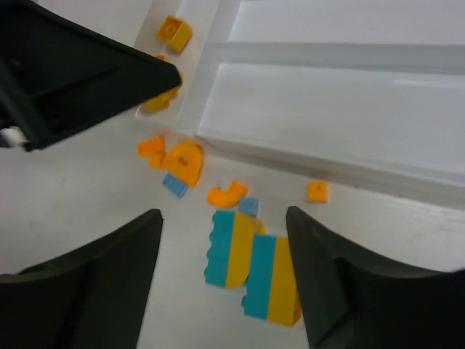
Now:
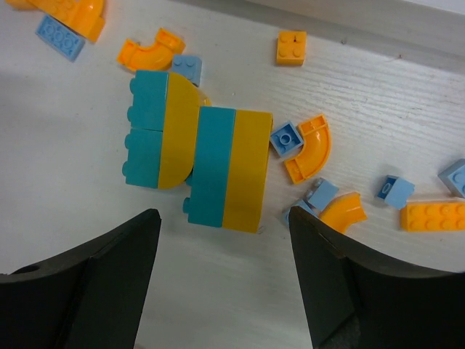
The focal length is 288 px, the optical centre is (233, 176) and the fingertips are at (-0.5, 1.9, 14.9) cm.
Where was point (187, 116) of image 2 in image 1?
[245, 240]
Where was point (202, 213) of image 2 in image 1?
[254, 307]
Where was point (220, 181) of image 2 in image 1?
[266, 285]
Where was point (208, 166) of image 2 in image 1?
[258, 273]
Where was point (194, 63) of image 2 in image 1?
[253, 202]
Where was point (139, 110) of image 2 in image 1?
[216, 235]
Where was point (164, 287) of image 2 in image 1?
out of view
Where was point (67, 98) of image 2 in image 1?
[174, 222]
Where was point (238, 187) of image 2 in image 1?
[278, 291]
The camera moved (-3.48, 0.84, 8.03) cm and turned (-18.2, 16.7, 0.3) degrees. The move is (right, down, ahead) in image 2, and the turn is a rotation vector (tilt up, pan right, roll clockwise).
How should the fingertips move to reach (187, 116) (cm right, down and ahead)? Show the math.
Same point in image 1: (245, 240)
Lens distortion: small
Without the rotation = (245, 240) rotated by (18.2, -16.7, -0.3) degrees = (159, 147)
Shift in y = 147 − 116 = 31 px
Pixels from centre = 147 − 176 = -29 px
Depth = (focal length × move down − pixels from centre × move ahead) / shift = (288 × 0.84 − (-29) × 8.03) / 31 = (241.92 − (-232.87)) / 31 = 474.79 / 31 = 15.3 cm
Right of the camera = (x − centre x) × depth / focal length = (187 − 233) × 15.3 / 288 = -2.4 cm
Down from the camera = (y − centre y) × depth / focal length = (116 − 176) × 15.3 / 288 = -3.2 cm
Offset = (right, down, depth) − fingertips = (-2.4, -3.2, 15.3) − (-0.5, 1.9, 14.9) = (-1.9, -5.1, 0.4) cm
Between the fingers? no
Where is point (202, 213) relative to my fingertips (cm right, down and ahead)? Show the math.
Same point in image 1: (254, 307)
Lens distortion: small
Without the rotation = (254, 307) rotated by (18.2, -16.7, -0.3) degrees = (171, 209)
Shift in x = 171 − 202 = -31 px
Pixels from centre = 171 − 233 = -62 px
Depth = (focal length × move right − pixels from centre × move ahead) / shift = (288 × (-3.48) − (-62) × 8.03) / (-31) = (-1002.24 − (-497.86)) / (-31) = -504.38 / (-31) = 16.3 cm
Right of the camera = (x − centre x) × depth / focal length = (202 − 233) × 16.3 / 288 = -1.8 cm
Down from the camera = (y − centre y) × depth / focal length = (213 − 176) × 16.3 / 288 = 2.1 cm
Offset = (right, down, depth) − fingertips = (-1.8, 2.1, 16.3) − (-0.5, 1.9, 14.9) = (-1.3, 0.2, 1.4) cm
Between the fingers? maybe
